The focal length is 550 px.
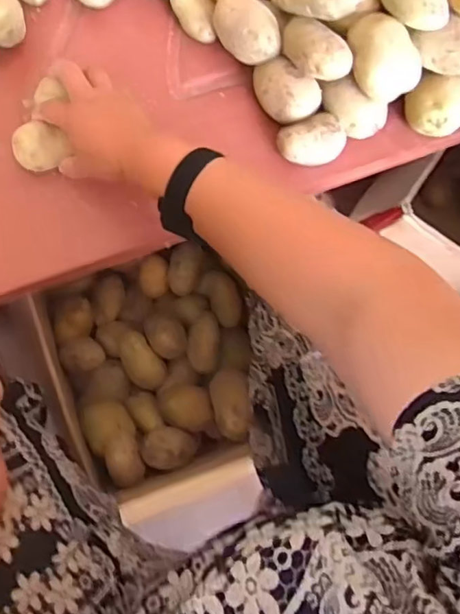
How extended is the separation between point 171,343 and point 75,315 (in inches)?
5.86

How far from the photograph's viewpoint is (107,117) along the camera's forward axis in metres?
0.458

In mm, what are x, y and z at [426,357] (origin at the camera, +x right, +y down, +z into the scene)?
(98, 20, 325)

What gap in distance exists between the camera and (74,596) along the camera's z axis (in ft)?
1.567

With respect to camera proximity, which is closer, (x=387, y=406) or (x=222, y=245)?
(x=387, y=406)

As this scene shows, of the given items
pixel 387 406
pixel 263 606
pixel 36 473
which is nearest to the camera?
pixel 263 606

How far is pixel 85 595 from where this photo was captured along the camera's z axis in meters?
0.482

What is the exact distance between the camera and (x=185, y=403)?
2.410 feet

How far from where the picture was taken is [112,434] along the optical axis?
0.703 metres

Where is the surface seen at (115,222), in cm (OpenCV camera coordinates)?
(-12.4, -9.2, 56.7)

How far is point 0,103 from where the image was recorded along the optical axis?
538mm

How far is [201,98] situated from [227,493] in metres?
0.457

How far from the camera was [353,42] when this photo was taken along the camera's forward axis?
54.0 cm

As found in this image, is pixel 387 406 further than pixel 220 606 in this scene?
Yes

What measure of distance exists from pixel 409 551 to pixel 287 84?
42.3 centimetres

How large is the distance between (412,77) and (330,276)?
295mm

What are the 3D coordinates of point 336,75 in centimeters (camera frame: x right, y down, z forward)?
(10.4, -23.2, 53.2)

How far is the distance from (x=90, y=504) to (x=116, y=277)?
35.5cm

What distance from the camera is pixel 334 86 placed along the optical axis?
1.874 ft

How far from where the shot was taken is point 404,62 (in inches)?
21.12

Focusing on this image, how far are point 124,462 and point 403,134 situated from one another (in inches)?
19.03

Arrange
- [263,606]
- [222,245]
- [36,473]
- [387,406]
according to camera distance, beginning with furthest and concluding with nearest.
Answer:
[36,473], [222,245], [387,406], [263,606]
